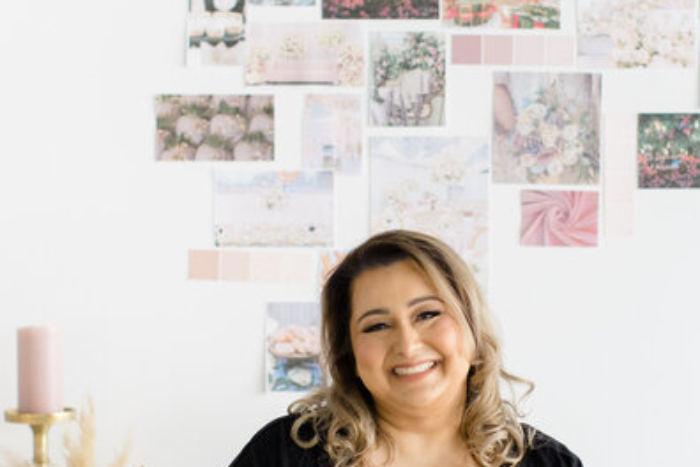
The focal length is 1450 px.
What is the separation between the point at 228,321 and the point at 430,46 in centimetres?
67

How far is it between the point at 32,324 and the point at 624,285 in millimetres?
1168

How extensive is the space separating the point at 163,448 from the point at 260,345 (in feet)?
0.92

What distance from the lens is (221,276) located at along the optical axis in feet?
9.36

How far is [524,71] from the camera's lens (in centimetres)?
284

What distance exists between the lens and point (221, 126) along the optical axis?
285cm

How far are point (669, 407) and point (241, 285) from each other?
2.89 ft

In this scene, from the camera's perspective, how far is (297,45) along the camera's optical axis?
9.37 feet

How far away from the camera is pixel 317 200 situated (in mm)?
2849

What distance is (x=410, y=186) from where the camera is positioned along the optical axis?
285 centimetres

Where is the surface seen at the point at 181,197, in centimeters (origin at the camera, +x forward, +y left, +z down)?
(286, 33, -7)

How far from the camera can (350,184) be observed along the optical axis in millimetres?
2854

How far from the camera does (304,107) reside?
2.86 meters

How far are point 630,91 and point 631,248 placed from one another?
309 mm

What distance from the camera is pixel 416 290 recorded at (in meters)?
2.38

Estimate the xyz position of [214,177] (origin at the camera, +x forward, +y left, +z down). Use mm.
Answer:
(2855, 265, -109)

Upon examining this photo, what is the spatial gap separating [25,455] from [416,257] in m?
0.97

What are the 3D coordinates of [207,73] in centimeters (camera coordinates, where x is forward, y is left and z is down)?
(286, 28, -31)
